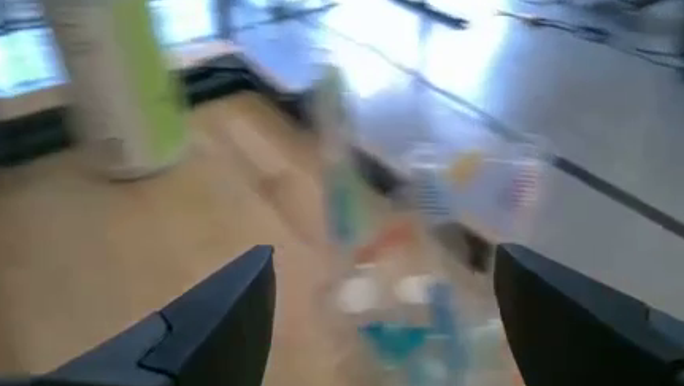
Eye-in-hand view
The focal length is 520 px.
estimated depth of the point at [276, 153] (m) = 0.56
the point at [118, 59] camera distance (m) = 0.46
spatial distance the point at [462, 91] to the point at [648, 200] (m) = 0.95
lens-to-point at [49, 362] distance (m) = 0.37
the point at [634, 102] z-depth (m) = 2.27
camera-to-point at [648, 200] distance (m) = 1.74
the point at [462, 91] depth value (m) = 2.39
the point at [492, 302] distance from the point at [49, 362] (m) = 0.31
